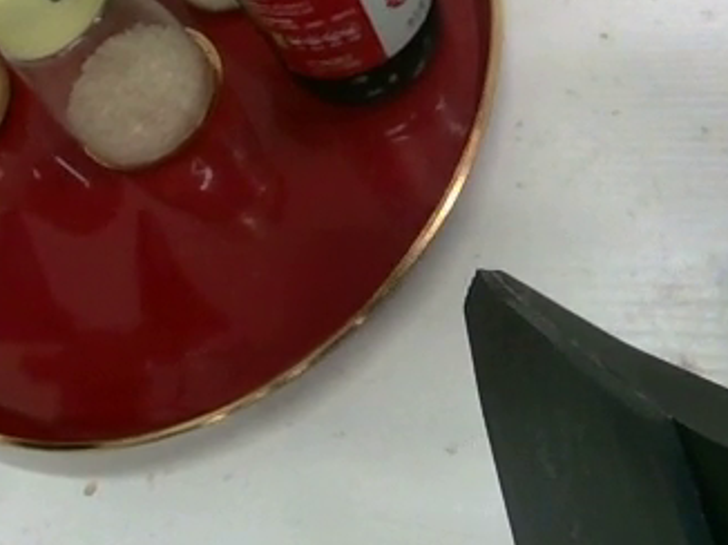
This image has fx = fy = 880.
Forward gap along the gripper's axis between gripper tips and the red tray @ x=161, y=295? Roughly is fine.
Something like 0.10 meters.
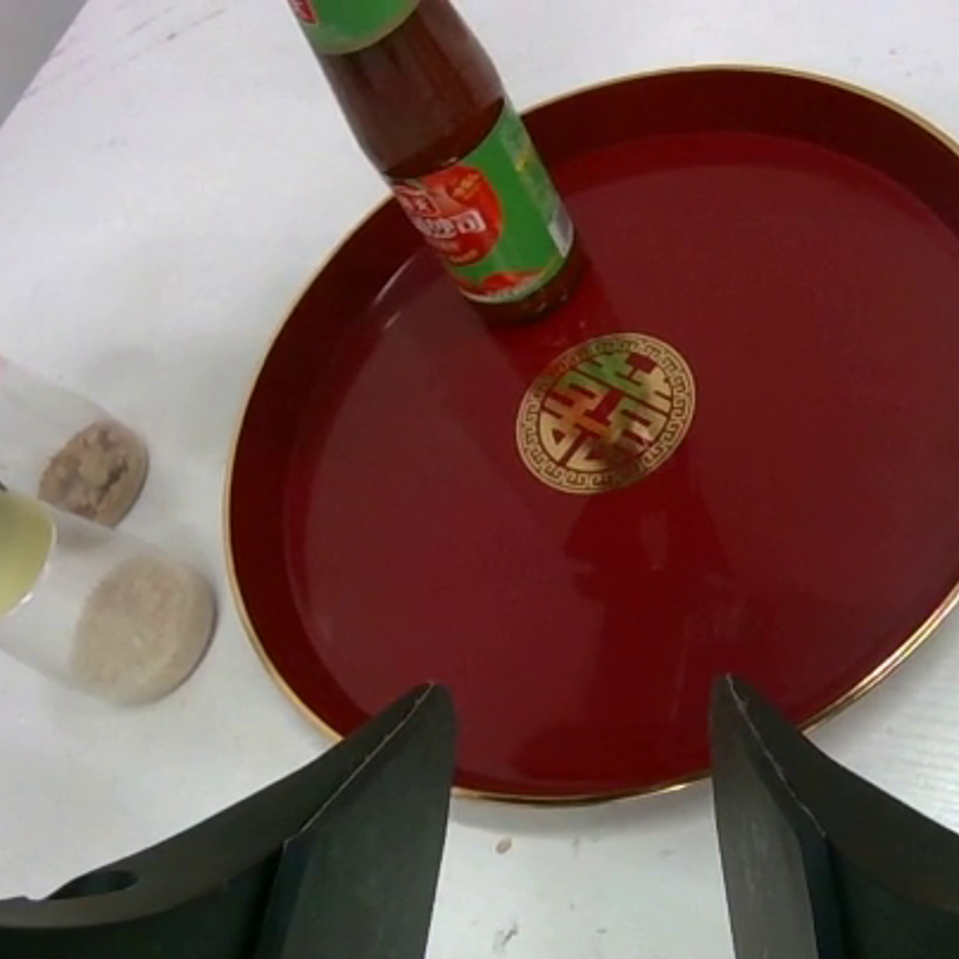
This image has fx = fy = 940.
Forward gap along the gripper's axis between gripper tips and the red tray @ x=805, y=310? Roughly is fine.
Something like 0.21 meters.
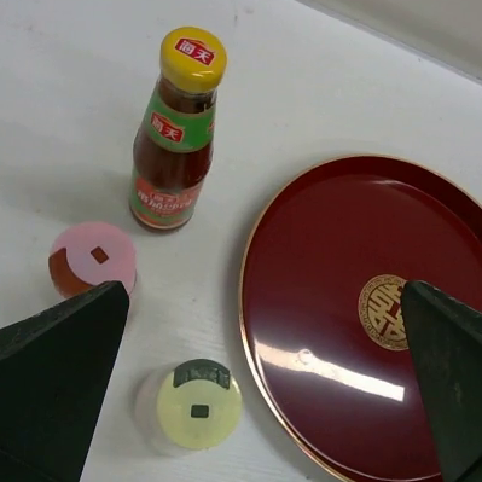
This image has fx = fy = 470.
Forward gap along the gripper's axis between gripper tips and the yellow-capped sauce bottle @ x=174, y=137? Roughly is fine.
Something like 0.13 meters.
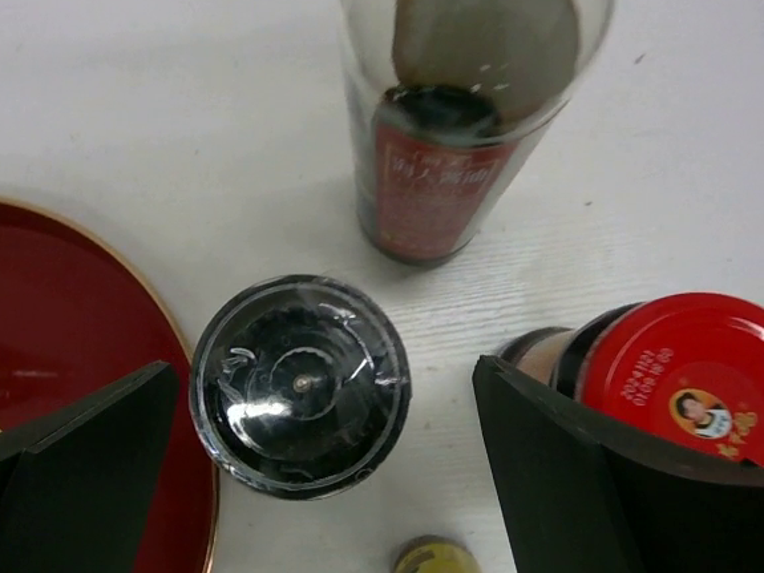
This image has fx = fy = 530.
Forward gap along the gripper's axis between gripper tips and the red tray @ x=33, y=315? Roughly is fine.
Something like 0.10 meters.
